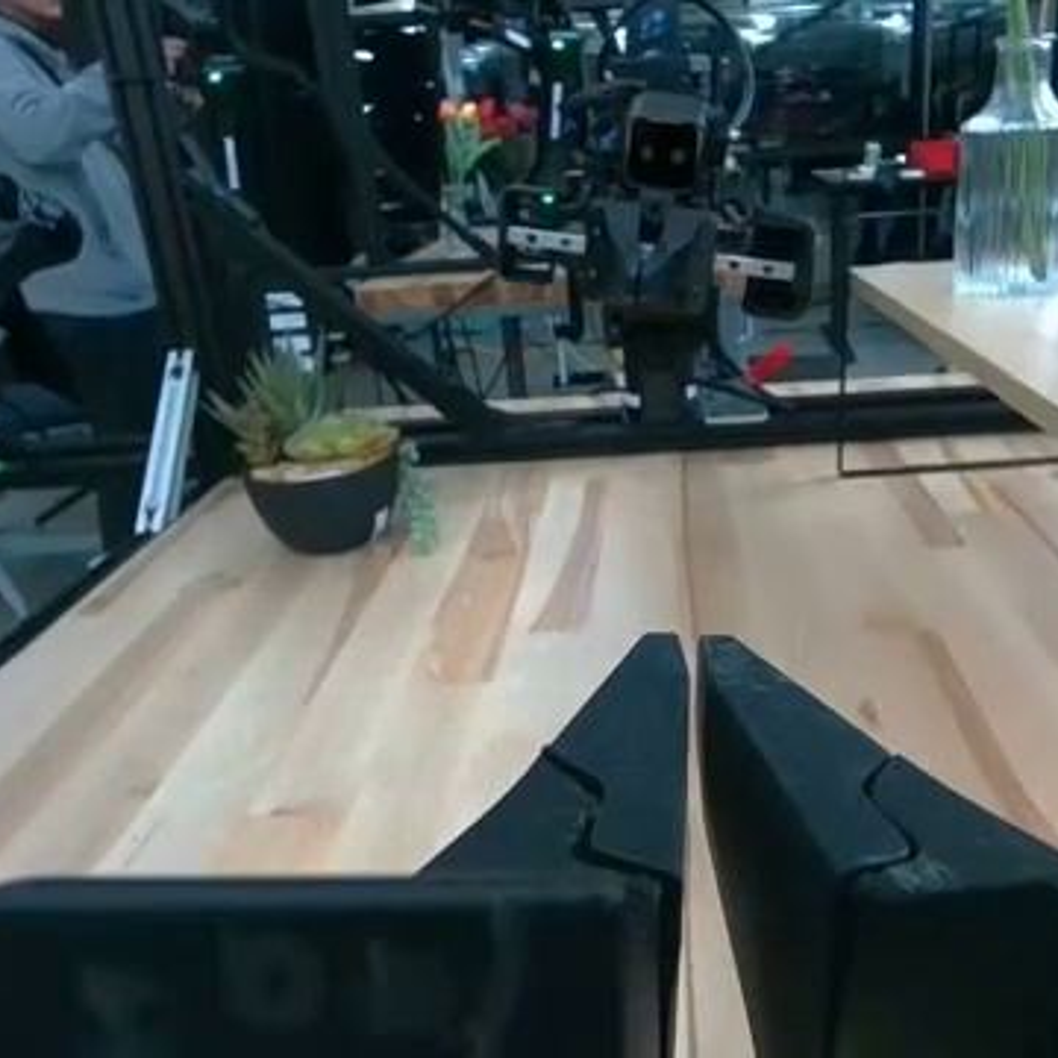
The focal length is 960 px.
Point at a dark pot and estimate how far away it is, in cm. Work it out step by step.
Position in the image: (324, 512)
Endpoints: (262, 518), (396, 496)
Size in pixels = sqrt((396 - 262)**2 + (518 - 496)**2) = 136 px
Actual size ~ 8.3 cm
Depth = focal length * actual size / size in pixels = 960 * 8.3 / 136 = 58.6 cm
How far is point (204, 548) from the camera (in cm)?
63.7
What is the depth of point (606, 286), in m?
0.554
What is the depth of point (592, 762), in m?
0.073
